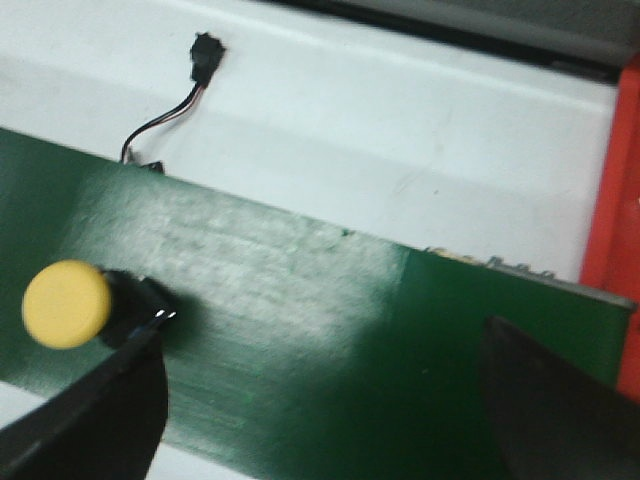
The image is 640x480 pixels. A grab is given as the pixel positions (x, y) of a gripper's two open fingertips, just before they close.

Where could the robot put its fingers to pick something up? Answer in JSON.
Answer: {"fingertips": [[87, 370], [108, 245]]}

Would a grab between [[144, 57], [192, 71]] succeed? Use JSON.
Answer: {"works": false, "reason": "finger_hits_object"}

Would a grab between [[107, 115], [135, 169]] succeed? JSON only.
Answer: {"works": false, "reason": "off_balance"}

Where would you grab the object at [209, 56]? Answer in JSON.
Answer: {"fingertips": [[166, 92], [214, 109]]}

